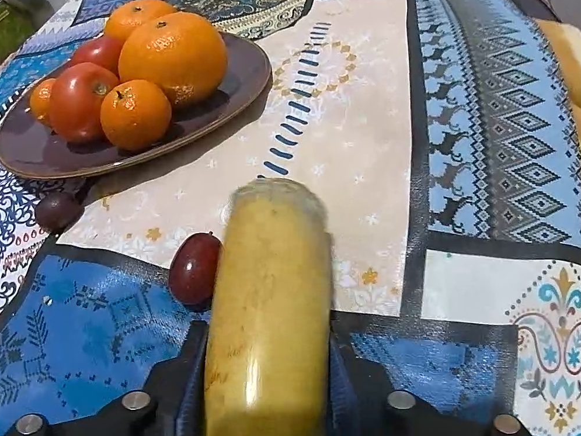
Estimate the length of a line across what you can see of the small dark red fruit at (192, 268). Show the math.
True span ≈ 2.7 cm
Edges: (186, 305), (200, 232)
Span in the image = √((200 - 186)² + (305 - 232)²) = 74 px
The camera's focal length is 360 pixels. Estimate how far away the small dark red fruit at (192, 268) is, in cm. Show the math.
Depth = focal length × true span / span in the image = 360 × 2.7 / 74 = 13.1 cm
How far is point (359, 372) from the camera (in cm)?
8.8
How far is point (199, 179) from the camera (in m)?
0.167
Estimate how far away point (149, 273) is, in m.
0.142
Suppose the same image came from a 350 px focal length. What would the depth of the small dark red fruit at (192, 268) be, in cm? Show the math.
Depth = focal length × true span / span in the image = 350 × 2.7 / 74 = 12.8 cm
